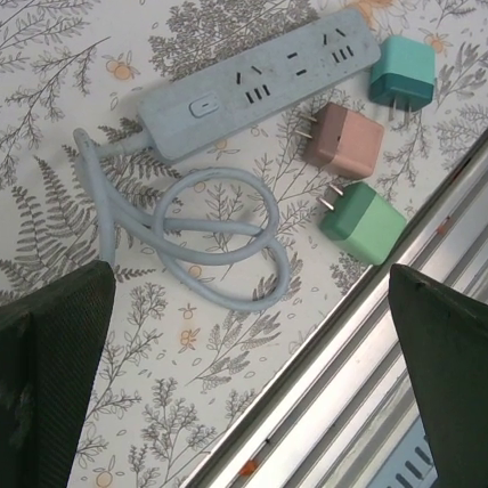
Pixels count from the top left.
Prompt: how far r the fingers from the grey-blue power strip at pixel (235,94)
(Unit: centimetres) Reply in plain English.
Response: Distance from the fingertips to the grey-blue power strip at pixel (235,94): 16.6 cm.

Prompt: Does the green plug at pixel (359,222) lie left or right of the jaws? Use a full sentence.
Response: To grasp the green plug at pixel (359,222), the jaws have to slide right.

Prompt: How far in front of the tool tip does the green plug at pixel (359,222) sit along the tool axis, ignoring sideways offset, in centimetres? Use a full sentence.
Response: Moving straight along its axis, the tool tip reaches the level of the green plug at pixel (359,222) after 10.8 cm.

